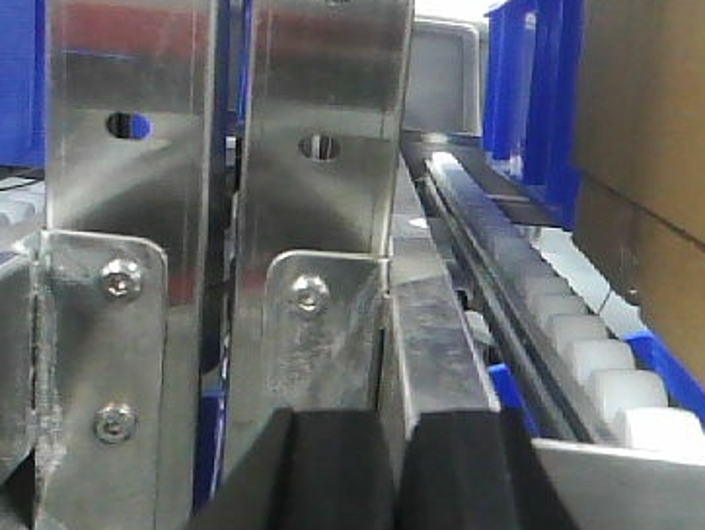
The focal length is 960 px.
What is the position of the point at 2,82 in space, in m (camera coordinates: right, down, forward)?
(-0.245, -0.128, 0.680)

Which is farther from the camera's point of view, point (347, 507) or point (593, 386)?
point (593, 386)

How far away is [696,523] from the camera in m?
0.196

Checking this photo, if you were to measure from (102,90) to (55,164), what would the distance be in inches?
1.02

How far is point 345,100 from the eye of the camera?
291 millimetres

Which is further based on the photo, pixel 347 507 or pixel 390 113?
pixel 390 113

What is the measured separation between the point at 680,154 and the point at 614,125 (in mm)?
132

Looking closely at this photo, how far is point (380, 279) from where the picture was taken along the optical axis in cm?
30.5

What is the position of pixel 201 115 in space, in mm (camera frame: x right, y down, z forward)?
(-45, -44, 285)

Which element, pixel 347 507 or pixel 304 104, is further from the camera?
pixel 304 104

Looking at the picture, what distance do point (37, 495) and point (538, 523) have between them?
0.257m

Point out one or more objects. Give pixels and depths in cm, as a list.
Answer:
- white roller track (610,375): 37.0 cm

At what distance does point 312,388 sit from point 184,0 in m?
0.128

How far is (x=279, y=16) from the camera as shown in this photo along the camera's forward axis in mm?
284

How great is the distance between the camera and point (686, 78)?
0.356m

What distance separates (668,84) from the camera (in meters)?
0.385

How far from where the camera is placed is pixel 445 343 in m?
0.231

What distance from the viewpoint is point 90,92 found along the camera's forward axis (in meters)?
0.281
